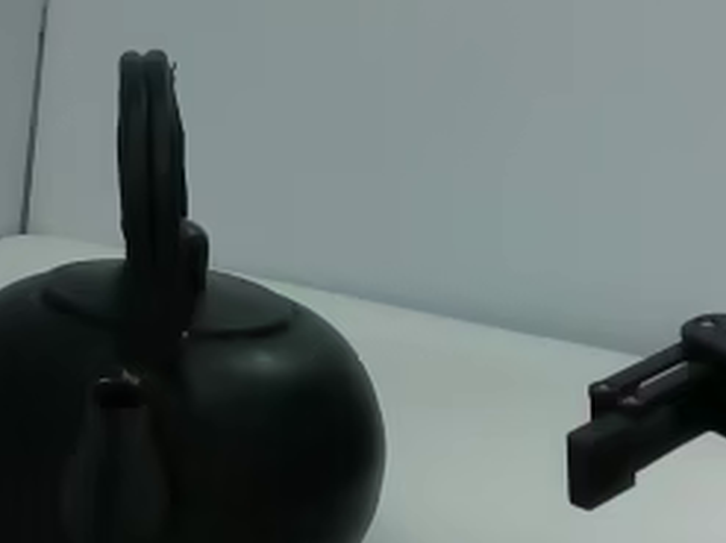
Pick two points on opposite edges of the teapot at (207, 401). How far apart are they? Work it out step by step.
True size: about 12.1 cm
Edge pixels: (13, 282), (376, 506)
Size in pixels = sqrt((376 - 13)^2 + (506 - 282)^2) = 427 px
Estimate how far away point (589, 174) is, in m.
0.86
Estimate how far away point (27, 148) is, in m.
0.96
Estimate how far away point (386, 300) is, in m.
0.92
